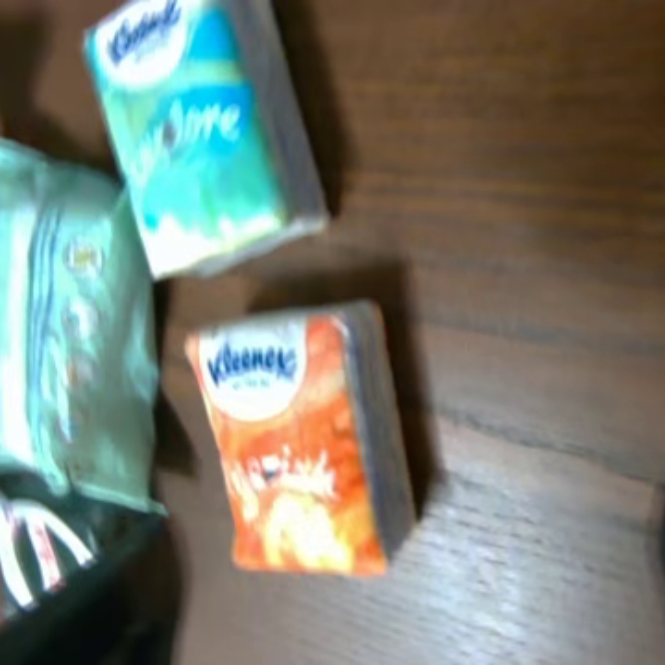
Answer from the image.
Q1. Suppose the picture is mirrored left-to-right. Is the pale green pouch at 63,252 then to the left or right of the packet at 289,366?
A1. right

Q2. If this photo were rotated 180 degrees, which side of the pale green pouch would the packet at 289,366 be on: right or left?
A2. left

